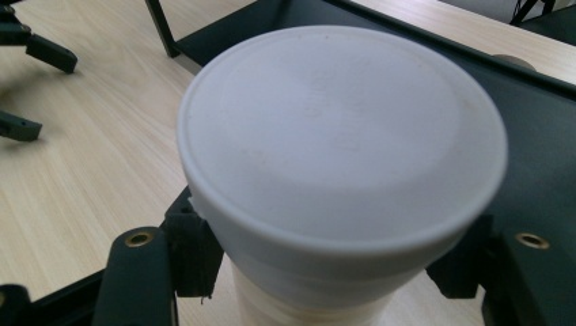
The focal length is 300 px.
[request] Determine whether the white lid at column 340, row 136 is positioned at a distance of less than 1.4 inches from the camera.
[reply] no
[request] Depth reading at point column 510, row 65? Tell me briefly.
[reply] Maybe 10.2 inches.
[request] What distance is point column 152, row 147 from the camera at? Tell me briefly.
[reply] It's about 9.1 inches away.
[request] How far does point column 208, row 52 lie from the point of view of this shot? Tell me briefly.
[reply] Point column 208, row 52 sits about 11.4 inches away.
[request] Range to point column 45, row 135? Tell me briefly.
[reply] 9.5 inches, roughly.
[request] Is point column 568, row 139 more distant from the camera than 4 inches?
[reply] yes
[request] How much distance separates the camera from point column 230, row 284? Tell me briefly.
[reply] That's 6.6 inches.
[request] depth of point column 231, row 120
Tell me briefly.
[reply] The depth is 2.4 inches.
